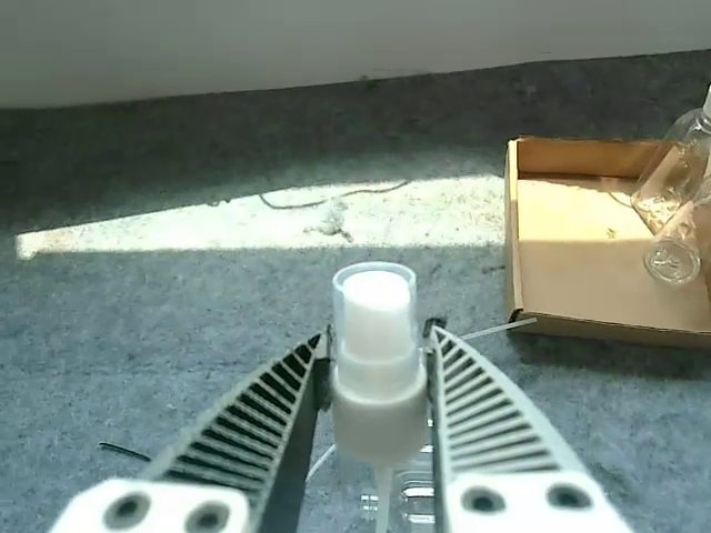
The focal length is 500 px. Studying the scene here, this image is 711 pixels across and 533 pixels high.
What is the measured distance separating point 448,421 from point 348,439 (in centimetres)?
3.6

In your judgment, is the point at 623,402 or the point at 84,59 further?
the point at 84,59

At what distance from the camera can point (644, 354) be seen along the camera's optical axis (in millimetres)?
355

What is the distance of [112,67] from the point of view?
1.626ft

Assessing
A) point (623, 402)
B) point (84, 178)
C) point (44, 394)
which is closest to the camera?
point (623, 402)

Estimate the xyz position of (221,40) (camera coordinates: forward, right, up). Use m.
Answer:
(0.468, -0.124, 0.210)

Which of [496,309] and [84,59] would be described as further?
[84,59]

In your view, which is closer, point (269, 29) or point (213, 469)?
point (213, 469)

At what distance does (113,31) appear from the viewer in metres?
0.460

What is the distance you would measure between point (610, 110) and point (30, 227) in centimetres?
54.5

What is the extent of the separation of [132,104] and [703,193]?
52.9cm

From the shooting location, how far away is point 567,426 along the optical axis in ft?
1.114

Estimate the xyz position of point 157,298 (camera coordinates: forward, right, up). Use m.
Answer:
(0.422, -0.166, -0.027)

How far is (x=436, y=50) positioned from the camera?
47.7 cm

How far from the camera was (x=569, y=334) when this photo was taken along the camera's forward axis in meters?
0.357

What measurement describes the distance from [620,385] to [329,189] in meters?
0.276

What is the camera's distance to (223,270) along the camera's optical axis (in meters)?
0.427

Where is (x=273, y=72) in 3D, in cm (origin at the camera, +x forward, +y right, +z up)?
(50.0, -8.0, 19.2)

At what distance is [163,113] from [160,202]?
0.367 ft

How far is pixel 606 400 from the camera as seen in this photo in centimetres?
34.4

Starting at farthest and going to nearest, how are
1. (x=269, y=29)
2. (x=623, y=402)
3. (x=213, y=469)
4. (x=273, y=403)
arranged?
(x=269, y=29)
(x=623, y=402)
(x=273, y=403)
(x=213, y=469)

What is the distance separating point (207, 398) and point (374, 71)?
1.121 ft

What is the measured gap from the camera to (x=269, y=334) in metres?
0.395
